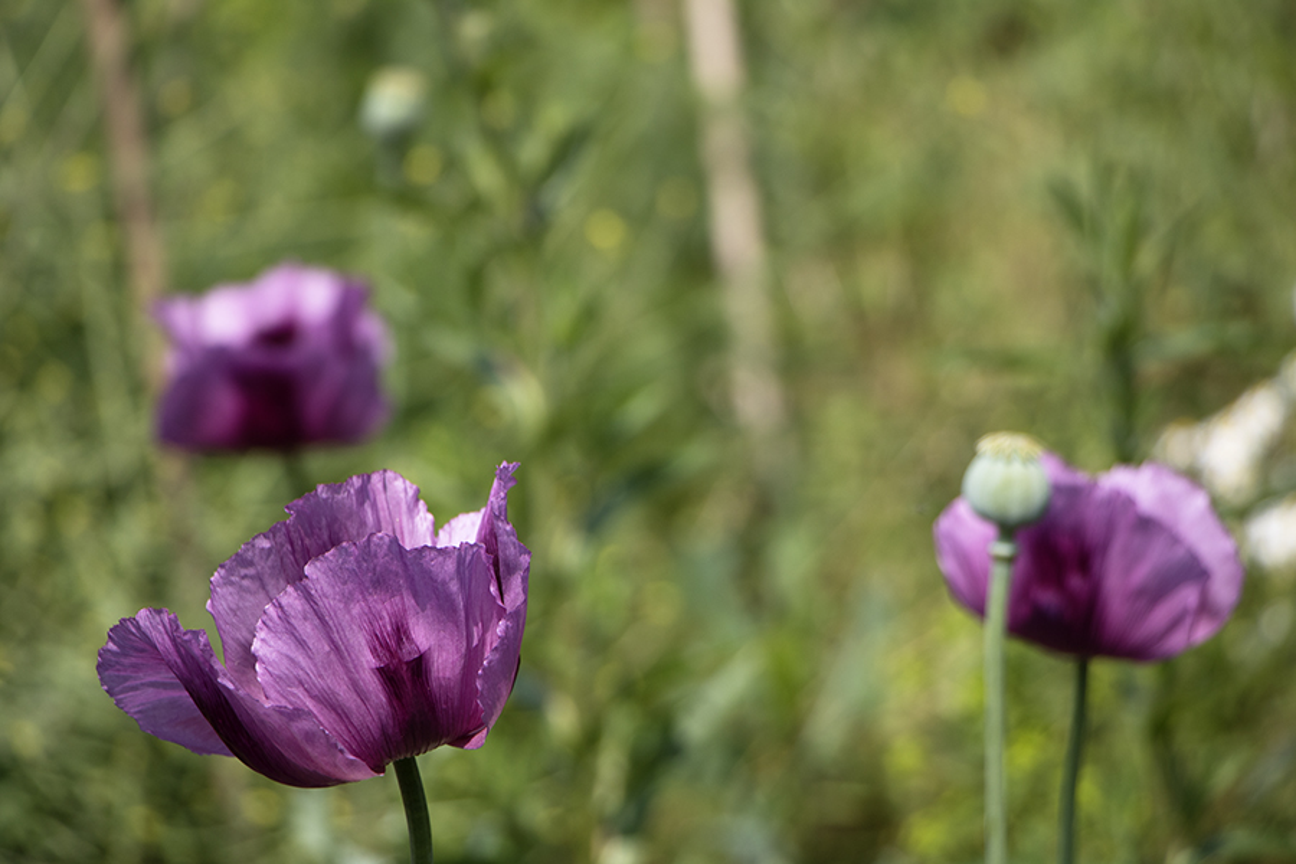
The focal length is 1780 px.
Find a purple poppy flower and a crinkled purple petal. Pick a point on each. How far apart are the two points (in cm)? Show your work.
Purple poppy flower: at (340, 637), depth ≈ 38.4 cm
Crinkled purple petal: at (511, 601), depth ≈ 37.6 cm
Gap in the image plane ≈ 3.8 cm
Depth gap = 38.4 − 37.6 = 0.8 cm
Straight-line distance = √(gap in the image plane² + depth gap²) = √(3.8² + 0.8²) = 3.9 cm
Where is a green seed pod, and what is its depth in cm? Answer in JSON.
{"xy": [1007, 480], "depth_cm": 41.4}
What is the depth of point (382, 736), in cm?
38.7
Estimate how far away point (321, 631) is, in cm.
38.2
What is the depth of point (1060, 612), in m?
0.467
